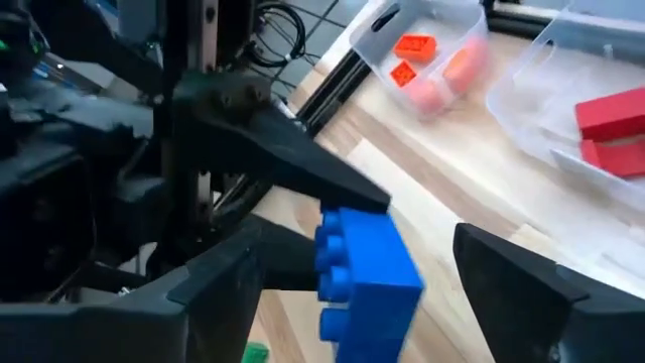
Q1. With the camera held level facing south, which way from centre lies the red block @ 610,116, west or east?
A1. West.

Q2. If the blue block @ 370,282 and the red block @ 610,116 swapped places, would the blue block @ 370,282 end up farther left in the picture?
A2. No.

